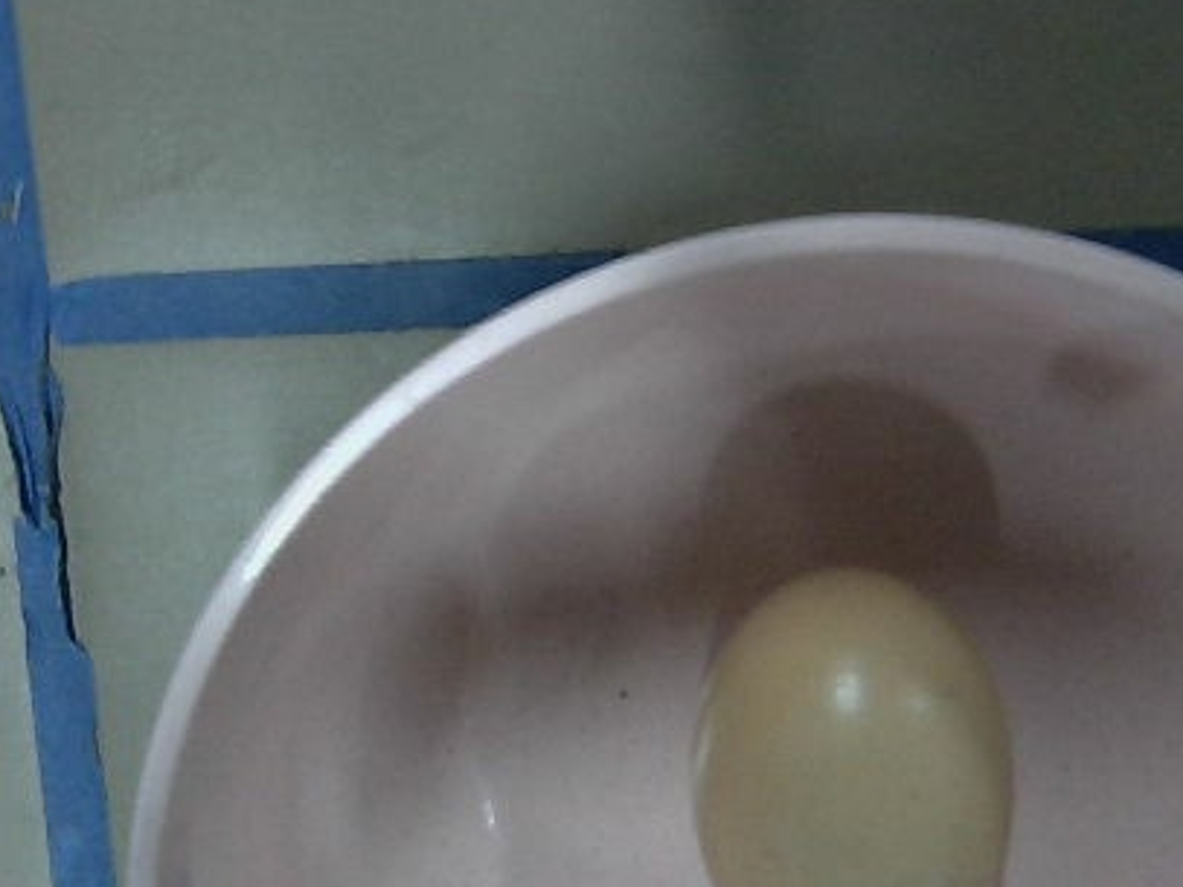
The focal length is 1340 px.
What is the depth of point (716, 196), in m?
0.19
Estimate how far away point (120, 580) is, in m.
0.20
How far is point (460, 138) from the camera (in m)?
0.19
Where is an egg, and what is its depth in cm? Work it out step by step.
Position in the image: (853, 743)
Endpoints: (693, 785), (1010, 785)
Size in the image = 1010 - 693 = 317 px
True size: about 4.1 cm
Depth = focal length * true size / size in the image = 1340 * 4.1 / 317 = 17.3 cm
